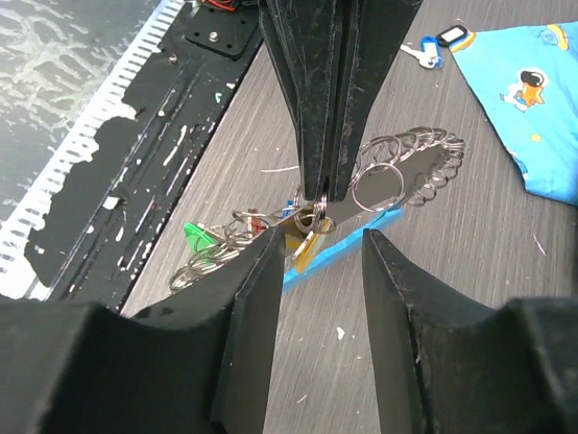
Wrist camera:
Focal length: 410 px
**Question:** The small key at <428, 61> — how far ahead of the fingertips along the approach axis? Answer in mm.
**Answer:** Roughly 375 mm.

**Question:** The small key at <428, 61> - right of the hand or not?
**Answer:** yes

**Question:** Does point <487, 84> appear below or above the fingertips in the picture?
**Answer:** Above.

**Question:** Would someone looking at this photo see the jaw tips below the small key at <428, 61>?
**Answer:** Yes.

